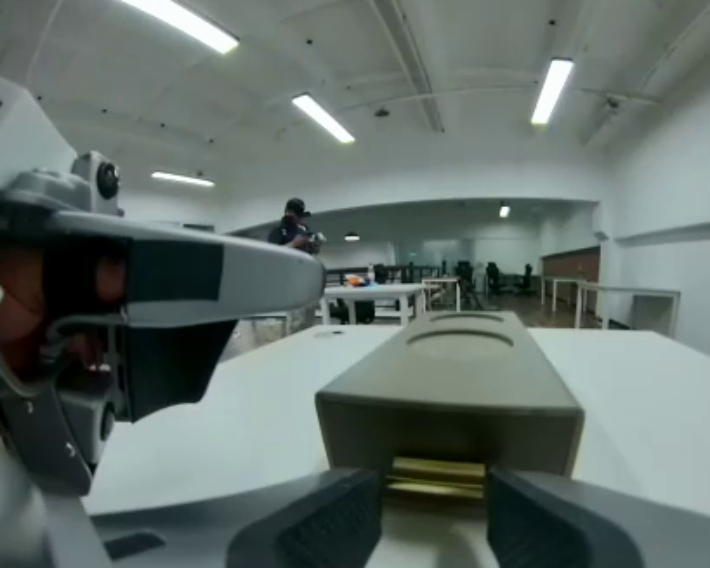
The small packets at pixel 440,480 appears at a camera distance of 7.8 centimetres.
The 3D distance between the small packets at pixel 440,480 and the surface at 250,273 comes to 10.4 centimetres.
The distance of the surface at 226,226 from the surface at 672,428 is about 700.9 centimetres.
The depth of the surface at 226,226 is 615.8 centimetres.
